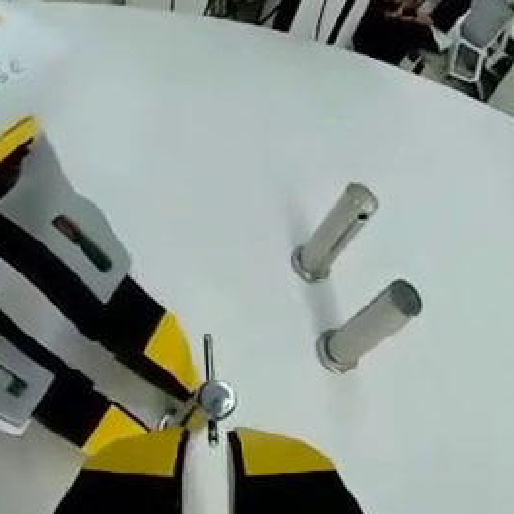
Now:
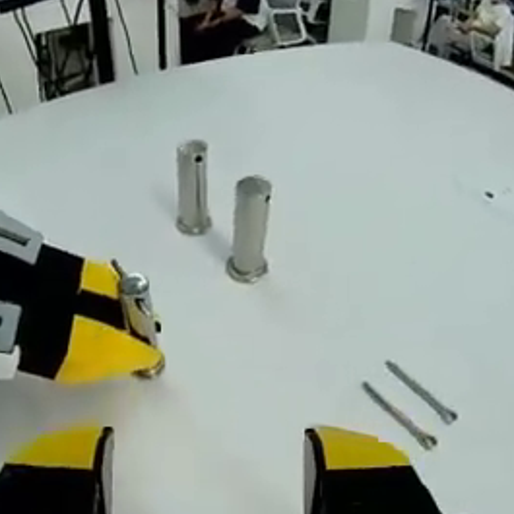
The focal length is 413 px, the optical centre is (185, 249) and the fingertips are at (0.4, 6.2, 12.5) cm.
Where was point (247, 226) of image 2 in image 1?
[370, 323]
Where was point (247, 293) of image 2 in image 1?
[326, 382]
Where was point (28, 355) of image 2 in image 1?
[45, 425]
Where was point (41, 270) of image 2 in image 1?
[109, 313]
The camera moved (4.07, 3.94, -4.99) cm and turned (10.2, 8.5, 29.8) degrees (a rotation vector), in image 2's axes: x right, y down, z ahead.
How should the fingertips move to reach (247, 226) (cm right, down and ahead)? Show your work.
Match in image 1: (370, 323)
Lens distortion: too large to triangulate
Depth by eye ≈ 23.2 cm
Right of the camera = (x - centre x) · depth / focal length = (247 - 185) · 23.2 / 413 = 3.5 cm
Down from the camera = (y - centre y) · depth / focal length = (226 - 249) · 23.2 / 413 = -1.3 cm
From the fingertips = (right, down, depth) - fingertips = (3.5, -1.3, 23.2) - (0.4, 6.2, 12.5) = (3.1, -7.5, 10.7) cm
Would closing now pinch that exact spot? no
